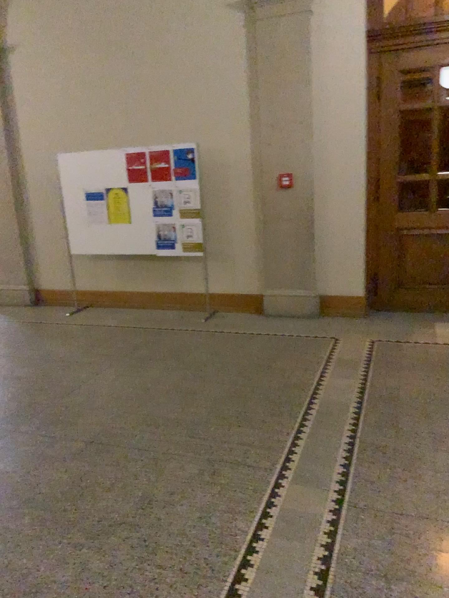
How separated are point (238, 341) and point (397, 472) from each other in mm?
2384

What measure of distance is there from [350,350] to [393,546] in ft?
7.92

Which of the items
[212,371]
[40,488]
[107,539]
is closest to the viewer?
[107,539]

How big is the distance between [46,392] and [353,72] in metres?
4.11

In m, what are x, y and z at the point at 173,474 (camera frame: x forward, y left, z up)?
(2.70, 0.27, -0.99)

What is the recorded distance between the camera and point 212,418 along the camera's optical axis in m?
3.31

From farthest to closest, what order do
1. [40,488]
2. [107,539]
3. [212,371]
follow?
1. [212,371]
2. [40,488]
3. [107,539]

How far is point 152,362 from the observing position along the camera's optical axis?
4379 mm

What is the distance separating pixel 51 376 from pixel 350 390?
2440 millimetres

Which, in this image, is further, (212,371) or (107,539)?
(212,371)

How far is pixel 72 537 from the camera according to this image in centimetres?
226

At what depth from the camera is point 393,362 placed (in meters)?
4.07

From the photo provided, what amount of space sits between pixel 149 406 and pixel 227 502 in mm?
1241

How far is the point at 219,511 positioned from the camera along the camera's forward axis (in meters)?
2.37

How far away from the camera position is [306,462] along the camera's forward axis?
8.99 feet

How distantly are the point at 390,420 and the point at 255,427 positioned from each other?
0.86 meters

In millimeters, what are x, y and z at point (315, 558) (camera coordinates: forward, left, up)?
(2061, -381, -1100)

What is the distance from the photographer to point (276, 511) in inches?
92.2

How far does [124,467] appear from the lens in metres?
2.79

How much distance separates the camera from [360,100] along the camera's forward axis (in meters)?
4.92

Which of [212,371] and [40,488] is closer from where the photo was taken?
[40,488]

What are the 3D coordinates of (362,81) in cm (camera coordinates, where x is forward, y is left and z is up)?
(492, -137, 208)
